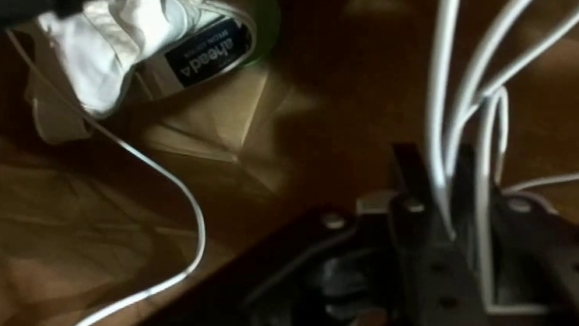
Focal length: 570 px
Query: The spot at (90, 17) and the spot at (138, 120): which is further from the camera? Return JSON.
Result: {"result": "spot at (138, 120)"}
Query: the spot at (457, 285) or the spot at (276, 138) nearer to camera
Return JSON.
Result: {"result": "spot at (457, 285)"}
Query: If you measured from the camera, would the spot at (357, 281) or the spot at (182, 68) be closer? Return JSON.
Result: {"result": "spot at (357, 281)"}
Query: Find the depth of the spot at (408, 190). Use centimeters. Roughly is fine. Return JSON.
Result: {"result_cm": 14}
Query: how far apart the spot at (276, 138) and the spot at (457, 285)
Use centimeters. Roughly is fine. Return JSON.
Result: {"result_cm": 35}
